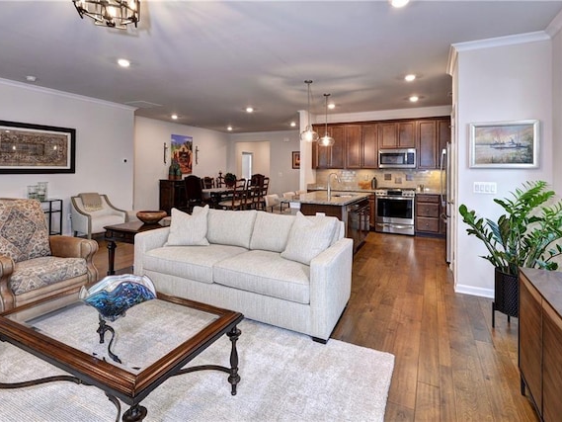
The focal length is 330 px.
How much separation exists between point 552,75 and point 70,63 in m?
5.18

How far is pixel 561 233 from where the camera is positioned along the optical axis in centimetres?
255

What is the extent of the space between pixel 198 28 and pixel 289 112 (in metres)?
4.22

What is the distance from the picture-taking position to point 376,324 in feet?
9.10

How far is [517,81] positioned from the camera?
10.8 feet

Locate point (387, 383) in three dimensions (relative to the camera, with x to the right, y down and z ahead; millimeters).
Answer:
(620, 1009, 1971)

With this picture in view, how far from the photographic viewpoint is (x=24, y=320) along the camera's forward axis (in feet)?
5.70

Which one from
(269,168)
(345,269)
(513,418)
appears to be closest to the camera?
(513,418)

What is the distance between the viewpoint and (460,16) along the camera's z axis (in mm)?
2854

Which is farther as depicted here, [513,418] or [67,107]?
[67,107]

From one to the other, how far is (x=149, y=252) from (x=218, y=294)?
2.89 ft

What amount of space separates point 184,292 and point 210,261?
41 centimetres

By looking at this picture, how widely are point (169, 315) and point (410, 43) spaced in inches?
136

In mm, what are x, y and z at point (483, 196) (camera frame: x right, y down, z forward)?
(2073, -152, 3493)

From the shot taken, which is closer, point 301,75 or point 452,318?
point 452,318

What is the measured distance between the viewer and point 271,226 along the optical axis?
3.23m

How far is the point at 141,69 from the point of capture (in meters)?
4.25

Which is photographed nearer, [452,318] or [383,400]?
[383,400]

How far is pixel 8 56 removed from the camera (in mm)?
3783

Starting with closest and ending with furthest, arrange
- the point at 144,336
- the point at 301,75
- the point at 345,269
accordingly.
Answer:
the point at 144,336 → the point at 345,269 → the point at 301,75

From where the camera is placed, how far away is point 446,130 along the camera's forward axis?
650 cm

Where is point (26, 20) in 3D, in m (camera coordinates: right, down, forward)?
(-2.26, -1.69, 2.90)

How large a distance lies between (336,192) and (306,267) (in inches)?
183
